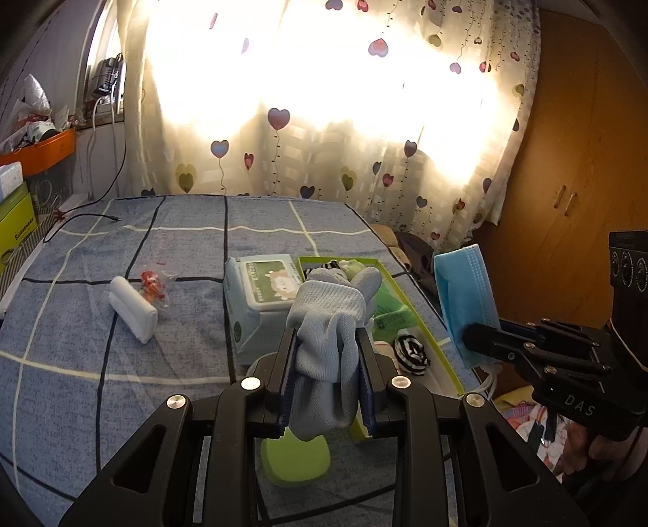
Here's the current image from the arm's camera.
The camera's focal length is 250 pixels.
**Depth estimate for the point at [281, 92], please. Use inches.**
20.8

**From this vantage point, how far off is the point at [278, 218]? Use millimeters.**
537

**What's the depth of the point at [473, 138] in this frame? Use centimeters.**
69.7

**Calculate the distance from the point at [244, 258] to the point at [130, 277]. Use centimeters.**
19.0

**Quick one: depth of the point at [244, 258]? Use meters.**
0.320

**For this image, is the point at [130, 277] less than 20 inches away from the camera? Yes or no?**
Yes.

